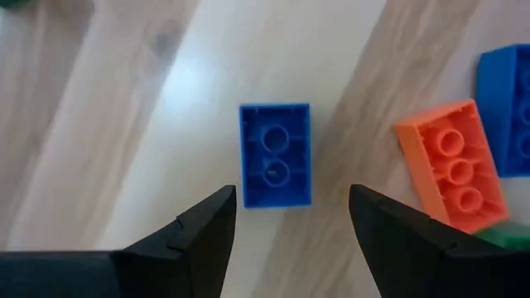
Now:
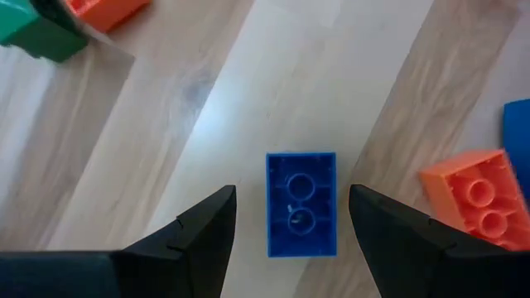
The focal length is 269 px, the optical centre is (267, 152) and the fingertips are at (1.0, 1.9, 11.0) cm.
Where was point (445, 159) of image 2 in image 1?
[420, 110]
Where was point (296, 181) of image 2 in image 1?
[269, 133]
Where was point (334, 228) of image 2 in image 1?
[309, 180]
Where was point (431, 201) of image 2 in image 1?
[404, 152]
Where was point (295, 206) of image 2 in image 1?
[269, 159]
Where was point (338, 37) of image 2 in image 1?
out of view
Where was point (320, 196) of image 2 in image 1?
[295, 148]
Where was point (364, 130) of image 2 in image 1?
[340, 82]
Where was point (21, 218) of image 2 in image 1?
out of view
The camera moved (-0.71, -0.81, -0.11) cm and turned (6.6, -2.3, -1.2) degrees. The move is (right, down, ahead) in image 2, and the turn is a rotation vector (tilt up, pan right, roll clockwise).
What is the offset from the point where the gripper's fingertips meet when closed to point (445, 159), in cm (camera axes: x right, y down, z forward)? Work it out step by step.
Same point in image 1: (420, 110)
Lens distortion: small
Without the rotation = (420, 110) rotated by (-6.6, 2.3, 1.2) degrees = (433, 144)
Parallax in y = 144 − 159 = -15 px
Pixels from centre = 144 − 152 = -8 px
Depth = (focal length × move down − pixels from centre × move ahead) / parallax = (269 × (-0.81) − (-8) × (-0.11)) / (-15) = (-217.89 − 0.88) / (-15) = -218.77 / (-15) = 14.6 cm
Right of the camera = (x − centre x) × depth / focal length = (445 − 267) × 14.6 / 269 = 9.7 cm
Down from the camera = (y − centre y) × depth / focal length = (159 − 152) × 14.6 / 269 = 0.4 cm
From the fingertips = (right, down, depth) − fingertips = (9.7, 0.4, 14.6) − (1.0, 1.9, 11.0) = (8.7, -1.5, 3.6) cm
Between the fingers? no
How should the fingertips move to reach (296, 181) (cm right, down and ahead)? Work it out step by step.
Same point in image 1: (269, 133)
Lens distortion: small
Without the rotation = (269, 133) rotated by (-6.6, 2.3, 1.2) degrees = (280, 164)
Parallax in y = 164 − 181 = -17 px
Pixels from centre = 164 − 152 = 12 px
Depth = (focal length × move down − pixels from centre × move ahead) / parallax = (269 × (-0.81) − 12 × (-0.11)) / (-17) = (-217.89 − (-1.32)) / (-17) = -216.57 / (-17) = 12.7 cm
Right of the camera = (x − centre x) × depth / focal length = (296 − 267) × 12.7 / 269 = 1.4 cm
Down from the camera = (y − centre y) × depth / focal length = (181 − 152) × 12.7 / 269 = 1.4 cm
From the fingertips = (right, down, depth) − fingertips = (1.4, 1.4, 12.7) − (1.0, 1.9, 11.0) = (0.4, -0.5, 1.7) cm
Between the fingers? no
